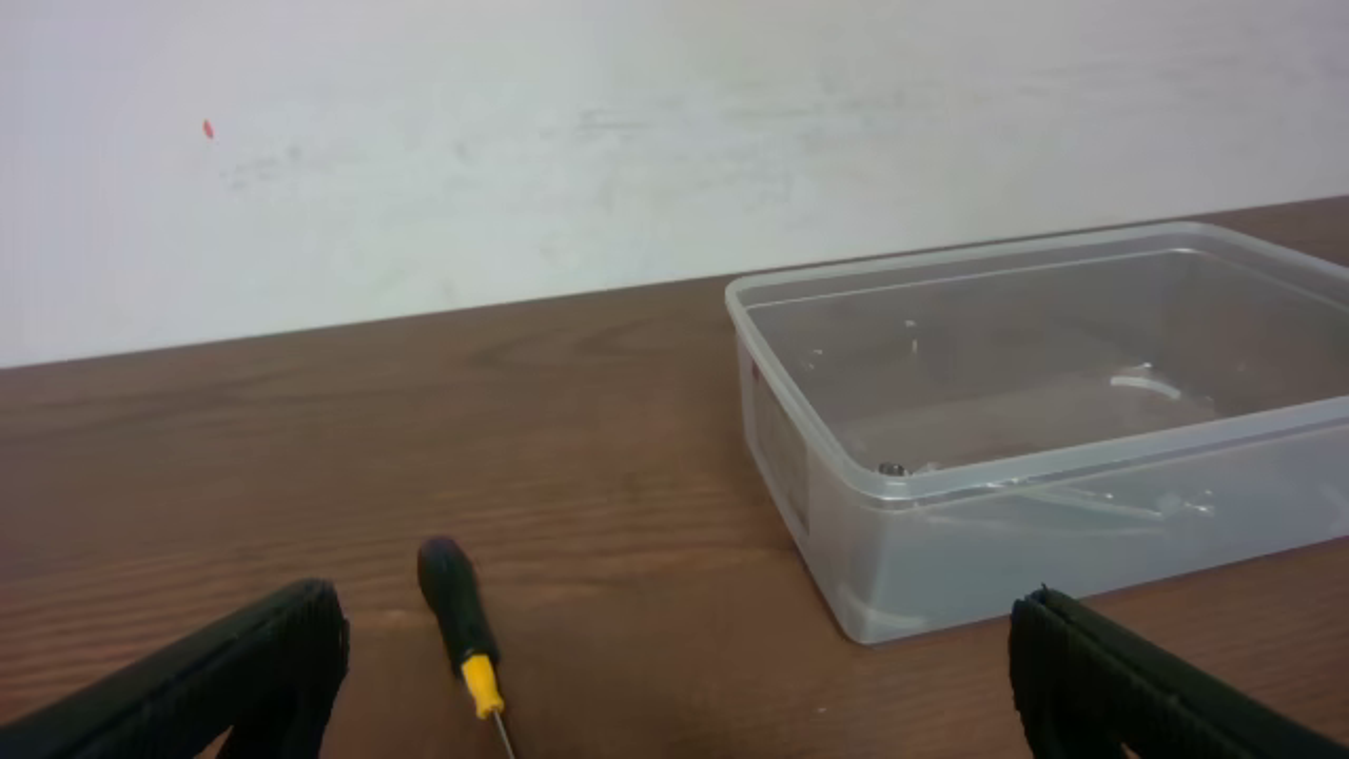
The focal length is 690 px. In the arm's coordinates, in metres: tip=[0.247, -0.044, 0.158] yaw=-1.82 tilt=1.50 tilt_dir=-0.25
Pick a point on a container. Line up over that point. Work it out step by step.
Container: at (1046, 410)
Going straight down, the gripper lands: below the image
Gap right in the image ≈ 0.220 m
Gap up in the image ≈ 0.289 m
Image right, in the arm's axes = (cos(yaw), sin(yaw)) = (cos(-1.82), sin(-1.82)) = (-0.247, -0.969)
Image up, in the arm's axes = (-sin(yaw), cos(yaw)) = (0.969, -0.247)
Move = gap right × image right + gap up × image up = 0.220 × (-0.247, -0.969) + 0.289 × (0.969, -0.247) = (0.226, -0.285) m
Goal = tip + move = (0.247, -0.044) + (0.226, -0.285) = (0.473, -0.329) m
Distance to move = √(0.226² + (-0.285)²) = 0.364 m
Lined up before moving (within 0.02 m)? 0.364 ≥ 0.02, so no
